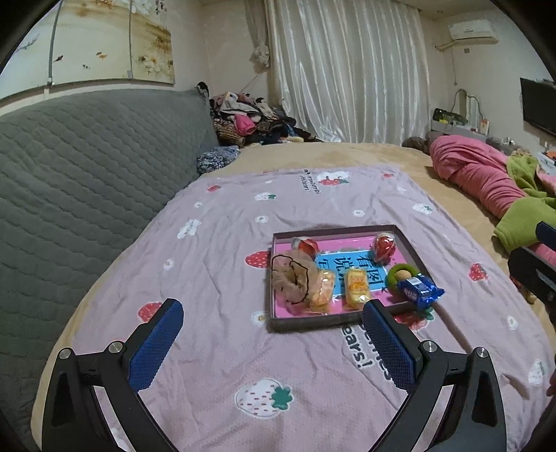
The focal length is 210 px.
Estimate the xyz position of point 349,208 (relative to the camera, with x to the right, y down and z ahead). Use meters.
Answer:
(0.219, -0.089, 0.601)

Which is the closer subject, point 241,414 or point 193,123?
point 241,414

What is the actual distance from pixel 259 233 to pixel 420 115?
125.62 inches

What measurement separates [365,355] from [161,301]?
38.3 cm

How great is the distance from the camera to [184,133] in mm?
1073

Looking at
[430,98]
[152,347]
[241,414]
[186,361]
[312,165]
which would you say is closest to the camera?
[152,347]

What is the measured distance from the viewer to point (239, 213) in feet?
2.089

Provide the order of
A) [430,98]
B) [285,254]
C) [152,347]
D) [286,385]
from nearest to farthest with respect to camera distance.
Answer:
[152,347]
[286,385]
[285,254]
[430,98]

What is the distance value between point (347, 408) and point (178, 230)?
23.37 inches

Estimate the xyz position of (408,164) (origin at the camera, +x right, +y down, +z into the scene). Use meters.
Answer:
(0.759, -0.422, 1.001)

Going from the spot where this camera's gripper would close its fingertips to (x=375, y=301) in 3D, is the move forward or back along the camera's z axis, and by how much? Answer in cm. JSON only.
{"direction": "back", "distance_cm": 2.6}

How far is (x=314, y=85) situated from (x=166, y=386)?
107.94 inches

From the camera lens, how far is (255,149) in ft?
4.995

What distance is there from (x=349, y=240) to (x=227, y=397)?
41.9 centimetres

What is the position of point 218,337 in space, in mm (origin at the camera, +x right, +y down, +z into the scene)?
(-91, 161, 316)

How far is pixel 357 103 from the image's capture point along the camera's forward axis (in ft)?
6.995

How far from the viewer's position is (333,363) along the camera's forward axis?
0.867 ft

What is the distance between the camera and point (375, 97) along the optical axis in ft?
6.803

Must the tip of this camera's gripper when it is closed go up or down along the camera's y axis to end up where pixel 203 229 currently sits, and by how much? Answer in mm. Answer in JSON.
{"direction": "up", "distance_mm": 59}

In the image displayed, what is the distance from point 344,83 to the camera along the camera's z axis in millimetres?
1988

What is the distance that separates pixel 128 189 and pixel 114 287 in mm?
398

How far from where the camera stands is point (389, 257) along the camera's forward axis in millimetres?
412

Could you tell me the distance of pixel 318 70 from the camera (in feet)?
6.204

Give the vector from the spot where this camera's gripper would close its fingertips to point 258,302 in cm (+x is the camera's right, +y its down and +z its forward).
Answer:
(-3.0, 8.2, 25.0)

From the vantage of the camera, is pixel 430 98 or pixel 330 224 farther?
pixel 430 98

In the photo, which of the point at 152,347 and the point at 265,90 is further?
the point at 265,90

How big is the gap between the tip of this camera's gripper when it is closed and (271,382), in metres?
0.200
